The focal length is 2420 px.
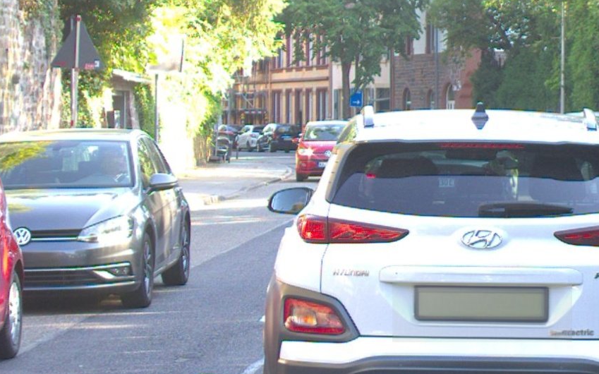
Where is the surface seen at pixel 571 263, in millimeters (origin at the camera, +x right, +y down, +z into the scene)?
(1053, 295, 9335)

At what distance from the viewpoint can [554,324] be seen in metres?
9.29

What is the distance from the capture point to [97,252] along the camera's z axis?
61.2ft

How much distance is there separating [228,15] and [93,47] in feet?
84.7

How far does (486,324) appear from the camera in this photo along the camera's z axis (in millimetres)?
9308

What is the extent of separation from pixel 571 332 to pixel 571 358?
0.34 feet

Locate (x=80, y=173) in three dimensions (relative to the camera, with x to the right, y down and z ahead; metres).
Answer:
(-1.98, -0.12, 22.06)

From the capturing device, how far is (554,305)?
9.30m

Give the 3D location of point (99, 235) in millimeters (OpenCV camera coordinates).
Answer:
(-1555, 371, 18844)

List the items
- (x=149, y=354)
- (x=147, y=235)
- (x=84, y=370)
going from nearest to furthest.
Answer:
1. (x=84, y=370)
2. (x=149, y=354)
3. (x=147, y=235)

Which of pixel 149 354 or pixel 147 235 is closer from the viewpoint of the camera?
pixel 149 354

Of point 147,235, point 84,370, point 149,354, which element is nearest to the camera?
point 84,370

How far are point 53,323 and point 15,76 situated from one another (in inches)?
610

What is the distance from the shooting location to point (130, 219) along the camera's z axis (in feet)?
62.8

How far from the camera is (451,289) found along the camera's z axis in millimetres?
9352

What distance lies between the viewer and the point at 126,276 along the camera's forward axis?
746 inches

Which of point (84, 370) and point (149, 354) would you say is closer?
point (84, 370)

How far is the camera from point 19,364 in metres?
14.9

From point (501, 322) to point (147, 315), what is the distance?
925 centimetres

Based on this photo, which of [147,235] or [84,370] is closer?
[84,370]

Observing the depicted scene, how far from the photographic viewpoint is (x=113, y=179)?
786 inches

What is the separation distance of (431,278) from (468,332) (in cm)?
25

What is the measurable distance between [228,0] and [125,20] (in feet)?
75.3
